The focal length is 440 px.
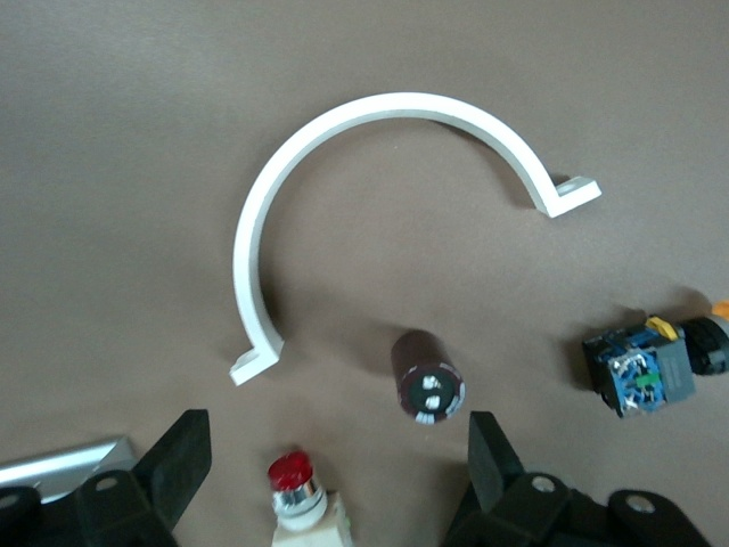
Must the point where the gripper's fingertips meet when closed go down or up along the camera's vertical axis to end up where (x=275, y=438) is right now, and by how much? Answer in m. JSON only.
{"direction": "down", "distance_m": 0.028}

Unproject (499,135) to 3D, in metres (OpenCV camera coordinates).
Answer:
(0.059, -0.064, 0.196)

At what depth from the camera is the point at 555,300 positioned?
236 mm

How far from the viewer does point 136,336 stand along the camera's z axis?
23.6 cm

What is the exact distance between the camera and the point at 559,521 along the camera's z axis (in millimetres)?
96

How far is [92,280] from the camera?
23.0 cm

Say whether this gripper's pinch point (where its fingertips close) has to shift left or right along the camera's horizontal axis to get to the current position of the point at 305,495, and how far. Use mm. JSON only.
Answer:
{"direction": "left", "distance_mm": 22}

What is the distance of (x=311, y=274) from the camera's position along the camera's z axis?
9.07 inches

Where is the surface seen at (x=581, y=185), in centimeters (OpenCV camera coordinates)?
(9.9, -4.3, 20.4)

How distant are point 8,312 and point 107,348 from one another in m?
0.054

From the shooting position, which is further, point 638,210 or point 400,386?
point 638,210

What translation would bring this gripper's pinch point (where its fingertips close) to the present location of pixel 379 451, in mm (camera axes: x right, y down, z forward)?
(17, 37, 87)

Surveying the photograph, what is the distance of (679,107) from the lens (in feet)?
0.716

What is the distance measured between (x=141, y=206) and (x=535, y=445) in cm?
25.1

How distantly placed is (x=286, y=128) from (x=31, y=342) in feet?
0.587

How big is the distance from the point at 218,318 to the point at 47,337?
0.093 m

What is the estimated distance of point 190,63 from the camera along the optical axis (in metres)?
0.211

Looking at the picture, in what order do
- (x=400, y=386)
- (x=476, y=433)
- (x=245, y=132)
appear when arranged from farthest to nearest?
(x=245, y=132) → (x=400, y=386) → (x=476, y=433)

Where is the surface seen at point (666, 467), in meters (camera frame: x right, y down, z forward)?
(0.175, 0.111, 0.257)

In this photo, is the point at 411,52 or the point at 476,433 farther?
the point at 411,52

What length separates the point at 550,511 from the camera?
0.322ft

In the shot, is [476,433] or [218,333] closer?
[476,433]

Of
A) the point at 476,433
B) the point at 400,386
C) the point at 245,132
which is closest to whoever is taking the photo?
the point at 476,433

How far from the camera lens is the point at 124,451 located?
24.3cm

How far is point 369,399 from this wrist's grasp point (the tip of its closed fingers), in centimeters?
8.2

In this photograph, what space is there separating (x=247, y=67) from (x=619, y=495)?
22.1 cm

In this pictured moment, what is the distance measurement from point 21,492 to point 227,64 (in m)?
0.188
